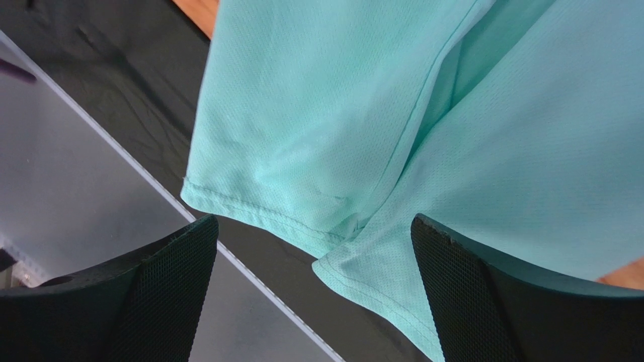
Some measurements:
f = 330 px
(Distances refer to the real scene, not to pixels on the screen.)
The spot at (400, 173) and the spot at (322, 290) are 12 centimeters apart.
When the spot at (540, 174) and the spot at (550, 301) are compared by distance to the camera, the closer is the spot at (550, 301).
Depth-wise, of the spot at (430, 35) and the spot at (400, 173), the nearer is the spot at (430, 35).
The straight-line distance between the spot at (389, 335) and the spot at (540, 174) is 15 centimeters.
